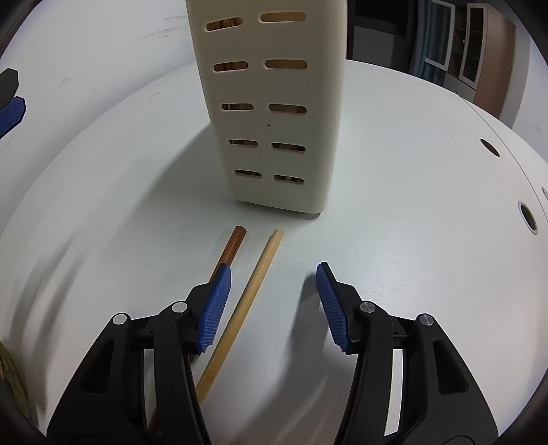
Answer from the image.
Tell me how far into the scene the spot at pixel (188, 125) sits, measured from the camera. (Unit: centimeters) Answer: 24.7 cm
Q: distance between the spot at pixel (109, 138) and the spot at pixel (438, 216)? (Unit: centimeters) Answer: 47.6 cm
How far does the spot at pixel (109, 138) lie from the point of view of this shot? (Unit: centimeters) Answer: 27.3 cm
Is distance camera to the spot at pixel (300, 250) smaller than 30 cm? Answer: yes
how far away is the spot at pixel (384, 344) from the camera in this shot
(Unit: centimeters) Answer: 5.3 cm
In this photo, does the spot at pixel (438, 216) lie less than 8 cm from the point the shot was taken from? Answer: no
